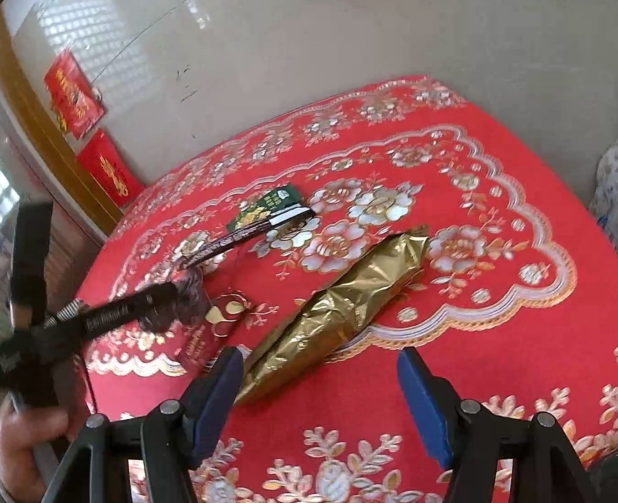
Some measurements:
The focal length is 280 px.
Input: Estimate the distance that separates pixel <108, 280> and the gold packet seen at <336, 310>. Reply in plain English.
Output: Just about 462 mm.
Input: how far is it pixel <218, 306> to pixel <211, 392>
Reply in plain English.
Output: Estimated: 155 mm.
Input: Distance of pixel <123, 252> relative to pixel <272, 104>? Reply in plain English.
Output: About 461 mm, straight-line.
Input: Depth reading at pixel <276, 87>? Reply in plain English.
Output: 566 mm or so.
